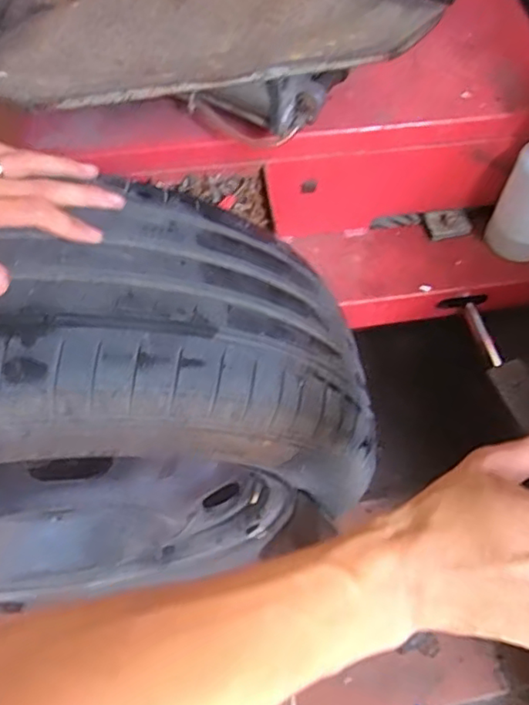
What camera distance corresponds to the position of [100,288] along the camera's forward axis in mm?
434

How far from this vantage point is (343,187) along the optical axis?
31.81 inches

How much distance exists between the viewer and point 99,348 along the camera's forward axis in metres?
0.413

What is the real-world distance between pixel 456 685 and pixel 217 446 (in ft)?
2.170

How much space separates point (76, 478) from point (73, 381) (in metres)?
0.185

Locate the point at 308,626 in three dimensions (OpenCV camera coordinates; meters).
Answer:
(0.021, 0.125, 0.294)

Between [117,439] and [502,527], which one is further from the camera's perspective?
[117,439]

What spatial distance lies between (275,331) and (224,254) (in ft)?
0.252

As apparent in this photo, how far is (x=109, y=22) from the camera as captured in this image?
531 mm

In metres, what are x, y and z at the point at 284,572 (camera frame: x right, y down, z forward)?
(0.010, 0.102, 0.298)

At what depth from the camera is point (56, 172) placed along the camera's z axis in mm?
461

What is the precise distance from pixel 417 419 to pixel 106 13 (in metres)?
0.861

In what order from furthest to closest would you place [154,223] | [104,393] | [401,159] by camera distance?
1. [401,159]
2. [154,223]
3. [104,393]

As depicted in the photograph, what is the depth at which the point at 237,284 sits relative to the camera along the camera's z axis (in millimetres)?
502

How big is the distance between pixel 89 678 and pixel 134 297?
262 millimetres

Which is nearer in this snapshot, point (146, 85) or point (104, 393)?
point (104, 393)

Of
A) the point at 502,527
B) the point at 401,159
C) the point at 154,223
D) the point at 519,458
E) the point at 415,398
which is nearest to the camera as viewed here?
the point at 502,527

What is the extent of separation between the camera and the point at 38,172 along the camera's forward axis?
0.451 m

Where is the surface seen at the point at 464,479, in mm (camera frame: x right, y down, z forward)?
(113, 71, 348)

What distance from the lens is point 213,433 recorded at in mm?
457

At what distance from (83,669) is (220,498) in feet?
1.458

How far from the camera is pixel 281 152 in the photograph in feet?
2.462
